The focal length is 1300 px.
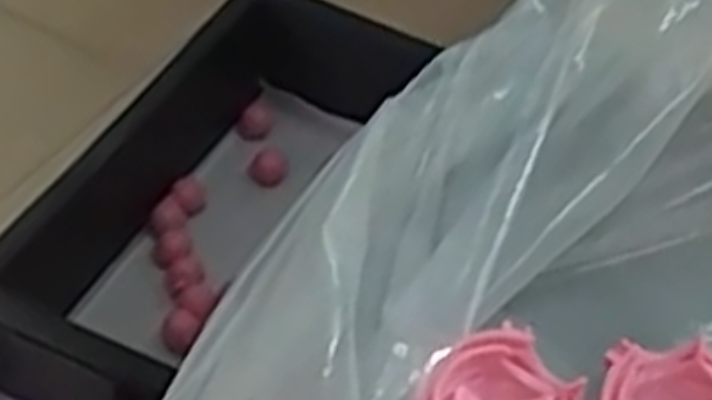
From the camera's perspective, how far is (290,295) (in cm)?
22.0

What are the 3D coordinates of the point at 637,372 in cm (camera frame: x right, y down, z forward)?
(4.9, 3.0, 22.3)

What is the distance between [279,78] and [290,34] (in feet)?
0.14

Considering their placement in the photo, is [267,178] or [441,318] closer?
[441,318]

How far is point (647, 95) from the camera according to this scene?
0.25 m

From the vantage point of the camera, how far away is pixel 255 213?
1127 mm

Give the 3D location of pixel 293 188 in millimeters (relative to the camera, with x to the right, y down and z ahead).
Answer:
(-54, -10, 1147)

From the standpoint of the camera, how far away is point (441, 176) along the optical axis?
24.5cm

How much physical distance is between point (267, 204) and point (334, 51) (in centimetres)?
14.4

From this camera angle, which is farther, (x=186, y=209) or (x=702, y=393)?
(x=186, y=209)

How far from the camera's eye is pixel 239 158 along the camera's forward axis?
3.768 feet

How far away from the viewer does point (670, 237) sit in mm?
251

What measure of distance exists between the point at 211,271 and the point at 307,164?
14.5cm

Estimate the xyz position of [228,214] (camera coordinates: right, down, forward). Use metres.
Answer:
(-0.108, 0.013, 1.126)

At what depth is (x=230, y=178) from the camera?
3.735ft

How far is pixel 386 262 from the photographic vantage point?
0.22m

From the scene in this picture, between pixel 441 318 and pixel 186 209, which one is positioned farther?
pixel 186 209

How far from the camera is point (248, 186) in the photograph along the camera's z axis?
3.730 ft

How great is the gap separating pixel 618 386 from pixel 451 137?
5.9 cm

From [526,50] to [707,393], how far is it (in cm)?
8.0
